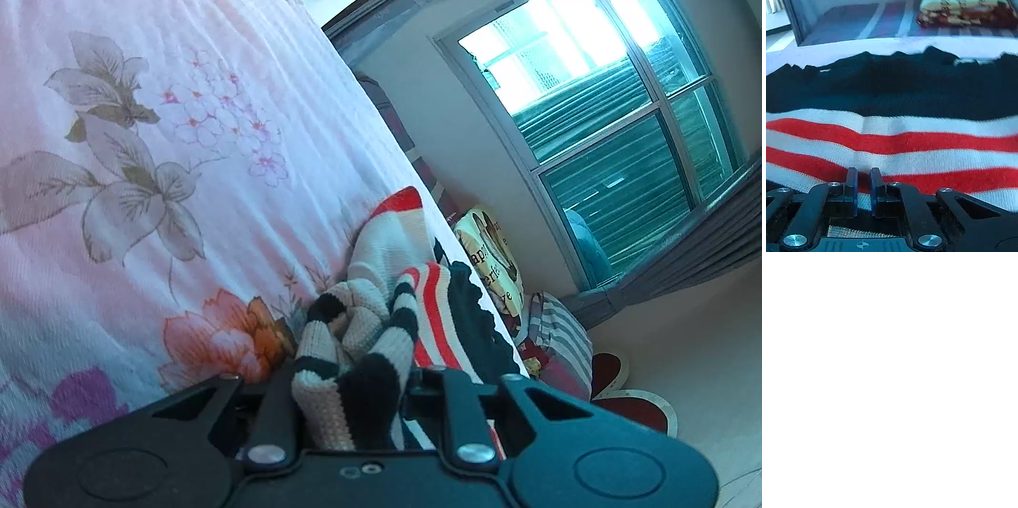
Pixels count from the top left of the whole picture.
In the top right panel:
Out of the folded patterned blanket located at 964,2 and the spot at 977,93, which is closer in?
the spot at 977,93

Is the knitted sweater located at 894,134 or is the spot at 938,204 the farther one from the camera?
the knitted sweater located at 894,134

am i right that the spot at 955,123 is further from camera than the spot at 921,17
Write 1 for yes and 0 for no.
0

Need depth of the spot at 804,21 from the camera. Answer in centimeters. Round it.
roughly 150 cm

